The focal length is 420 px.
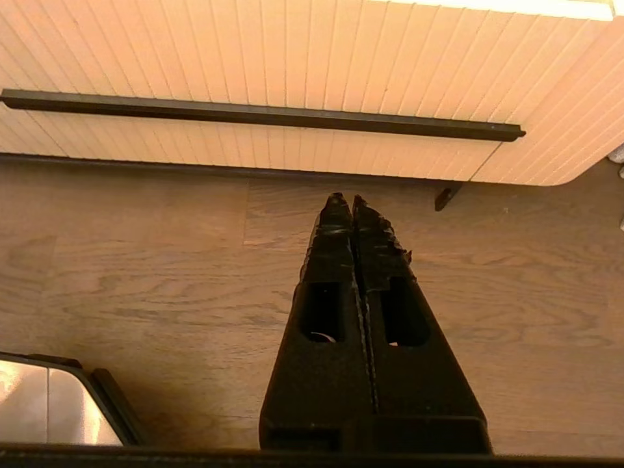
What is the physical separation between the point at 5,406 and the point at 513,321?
2.217ft

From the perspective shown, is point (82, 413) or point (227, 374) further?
point (227, 374)

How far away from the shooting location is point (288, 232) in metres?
0.704

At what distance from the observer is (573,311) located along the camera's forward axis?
67.6cm

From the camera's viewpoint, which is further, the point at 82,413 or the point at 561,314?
the point at 561,314

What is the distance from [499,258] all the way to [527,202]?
4.88 inches

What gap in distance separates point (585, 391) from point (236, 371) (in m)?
0.532

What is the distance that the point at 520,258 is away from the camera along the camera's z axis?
2.314 feet

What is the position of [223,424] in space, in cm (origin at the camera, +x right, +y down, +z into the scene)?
(-12.8, 27.4, 59.8)

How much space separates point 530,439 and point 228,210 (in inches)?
22.91

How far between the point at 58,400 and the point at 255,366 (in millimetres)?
279

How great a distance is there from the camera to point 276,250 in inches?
27.23

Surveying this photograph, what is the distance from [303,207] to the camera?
28.38 inches

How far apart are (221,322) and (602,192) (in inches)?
27.80

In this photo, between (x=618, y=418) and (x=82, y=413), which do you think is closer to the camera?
(x=82, y=413)

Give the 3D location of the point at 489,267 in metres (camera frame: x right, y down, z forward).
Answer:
(0.296, 0.056, 0.698)

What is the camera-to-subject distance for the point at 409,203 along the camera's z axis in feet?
2.409

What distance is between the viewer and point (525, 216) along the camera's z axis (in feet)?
2.402

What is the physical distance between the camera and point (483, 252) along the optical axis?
70.7cm

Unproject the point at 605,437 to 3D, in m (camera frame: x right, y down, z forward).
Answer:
(0.433, 0.300, 0.611)

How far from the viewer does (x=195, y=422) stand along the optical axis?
59.8 centimetres
